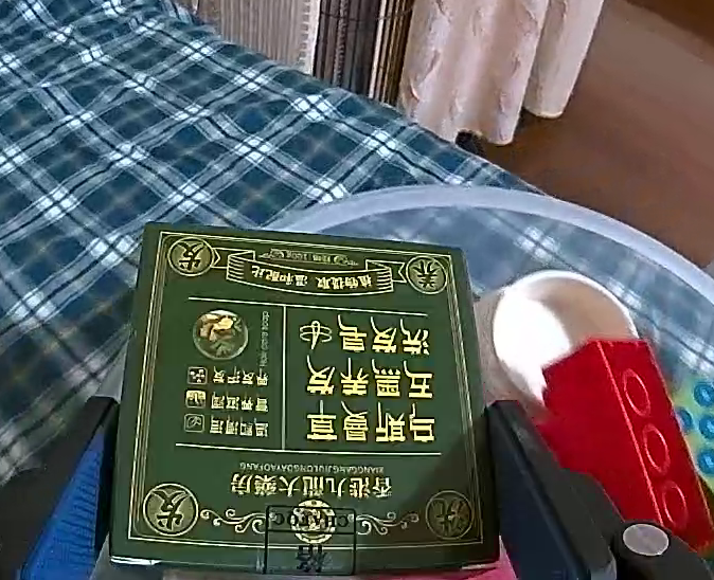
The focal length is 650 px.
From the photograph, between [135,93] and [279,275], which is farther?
[135,93]

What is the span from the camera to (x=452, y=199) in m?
0.217

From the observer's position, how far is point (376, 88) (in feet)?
2.194

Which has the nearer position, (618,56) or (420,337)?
(420,337)

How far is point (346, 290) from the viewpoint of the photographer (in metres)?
0.123

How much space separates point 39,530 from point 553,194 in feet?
4.540

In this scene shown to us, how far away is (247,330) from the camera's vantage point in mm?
114

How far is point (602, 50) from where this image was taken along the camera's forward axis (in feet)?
5.892

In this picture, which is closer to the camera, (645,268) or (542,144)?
(645,268)

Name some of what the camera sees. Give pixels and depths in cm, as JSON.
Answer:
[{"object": "green box", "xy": [304, 399], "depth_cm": 11.0}]

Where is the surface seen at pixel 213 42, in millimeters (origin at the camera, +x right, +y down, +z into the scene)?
(-74, -128, 316)

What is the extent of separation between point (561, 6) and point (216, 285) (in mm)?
1299

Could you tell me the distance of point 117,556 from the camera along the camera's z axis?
9.1cm

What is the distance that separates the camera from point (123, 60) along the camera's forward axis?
0.302m

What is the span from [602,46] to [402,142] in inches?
72.40

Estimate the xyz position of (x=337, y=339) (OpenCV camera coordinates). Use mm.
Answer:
(-3, 9, 117)

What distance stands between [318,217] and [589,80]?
5.594ft

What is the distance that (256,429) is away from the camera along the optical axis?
0.347 ft
